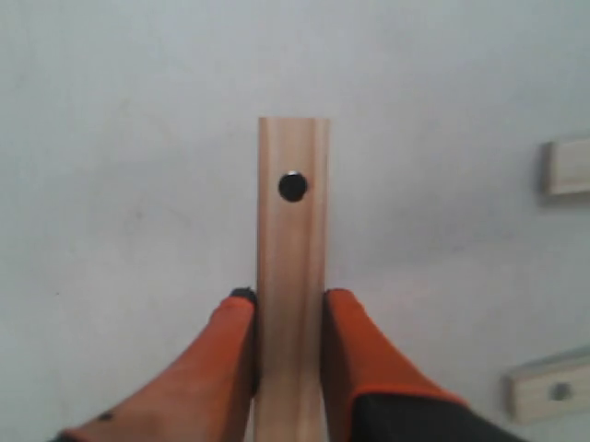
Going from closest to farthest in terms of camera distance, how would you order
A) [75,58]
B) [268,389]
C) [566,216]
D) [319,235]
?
[268,389] → [319,235] → [75,58] → [566,216]

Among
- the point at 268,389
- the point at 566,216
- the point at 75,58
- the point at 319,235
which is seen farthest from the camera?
the point at 566,216

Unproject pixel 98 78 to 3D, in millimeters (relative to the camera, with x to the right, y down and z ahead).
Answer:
(-59, -37, 139)

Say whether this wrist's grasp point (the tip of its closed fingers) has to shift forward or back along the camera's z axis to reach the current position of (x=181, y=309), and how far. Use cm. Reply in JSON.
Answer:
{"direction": "forward", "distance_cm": 3.4}

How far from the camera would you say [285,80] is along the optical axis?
14.4cm

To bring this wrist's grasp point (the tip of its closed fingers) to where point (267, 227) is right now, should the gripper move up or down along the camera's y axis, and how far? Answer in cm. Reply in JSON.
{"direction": "up", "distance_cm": 2.6}

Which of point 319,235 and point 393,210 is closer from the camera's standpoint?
point 319,235

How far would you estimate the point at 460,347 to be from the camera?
0.171 metres

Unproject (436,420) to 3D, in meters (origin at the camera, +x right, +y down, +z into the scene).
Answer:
(0.018, 0.027, 0.057)

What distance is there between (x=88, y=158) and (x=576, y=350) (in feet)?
0.621

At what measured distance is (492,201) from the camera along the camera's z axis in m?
0.160

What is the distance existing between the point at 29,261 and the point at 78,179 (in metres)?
0.032

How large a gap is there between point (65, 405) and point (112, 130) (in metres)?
0.095

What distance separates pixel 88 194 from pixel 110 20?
0.053 m

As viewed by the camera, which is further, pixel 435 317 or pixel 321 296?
pixel 435 317

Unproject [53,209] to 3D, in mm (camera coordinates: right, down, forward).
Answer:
(-76, 2, 145)

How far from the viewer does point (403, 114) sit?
150 millimetres

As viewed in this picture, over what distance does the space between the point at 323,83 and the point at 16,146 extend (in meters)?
0.097

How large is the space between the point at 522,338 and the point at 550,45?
0.105 metres

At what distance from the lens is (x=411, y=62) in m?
0.147

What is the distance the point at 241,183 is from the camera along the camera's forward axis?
0.149m

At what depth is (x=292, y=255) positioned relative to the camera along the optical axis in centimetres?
10.1

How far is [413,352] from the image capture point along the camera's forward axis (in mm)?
169

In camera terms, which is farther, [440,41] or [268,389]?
[440,41]

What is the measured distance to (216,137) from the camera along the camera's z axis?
0.145m

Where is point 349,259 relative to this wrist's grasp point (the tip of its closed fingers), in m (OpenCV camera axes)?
(0.020, -0.012, 0.039)

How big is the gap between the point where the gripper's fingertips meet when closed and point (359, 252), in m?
0.047
